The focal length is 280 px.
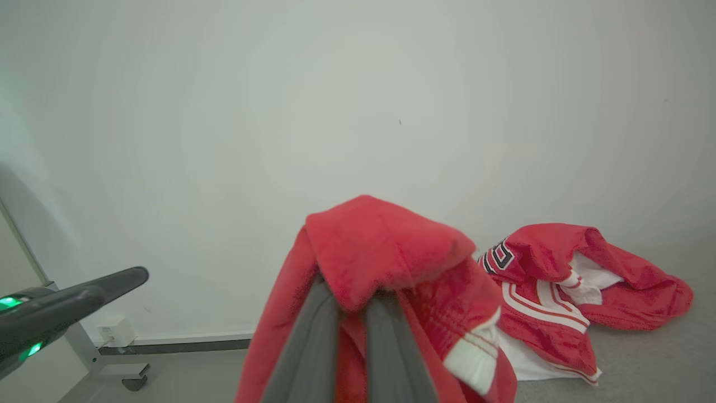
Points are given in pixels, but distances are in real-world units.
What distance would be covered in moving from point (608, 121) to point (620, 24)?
0.180m

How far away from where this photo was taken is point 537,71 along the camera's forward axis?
0.530 m

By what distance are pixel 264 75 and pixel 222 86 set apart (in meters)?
0.103

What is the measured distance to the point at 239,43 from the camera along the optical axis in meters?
0.567

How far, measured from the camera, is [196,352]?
0.910 m

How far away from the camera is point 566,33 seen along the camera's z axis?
499mm

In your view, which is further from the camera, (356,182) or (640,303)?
(356,182)

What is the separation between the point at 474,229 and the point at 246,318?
71.0cm

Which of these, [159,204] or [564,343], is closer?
[564,343]

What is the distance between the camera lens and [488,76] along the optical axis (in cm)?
54.4

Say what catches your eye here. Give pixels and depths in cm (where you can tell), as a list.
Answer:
- cloth (386,245)
- seat (644,358): 24.2 cm

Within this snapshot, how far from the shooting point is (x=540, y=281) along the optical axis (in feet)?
1.106

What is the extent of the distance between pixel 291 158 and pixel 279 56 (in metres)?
0.212

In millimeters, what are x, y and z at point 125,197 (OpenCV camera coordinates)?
(-640, -73, 732)

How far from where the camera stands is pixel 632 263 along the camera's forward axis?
0.966 ft

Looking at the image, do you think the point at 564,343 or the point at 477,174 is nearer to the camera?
the point at 564,343

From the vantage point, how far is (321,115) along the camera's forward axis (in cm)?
60.6

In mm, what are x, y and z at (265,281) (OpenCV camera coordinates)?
(-265, 166, 784)
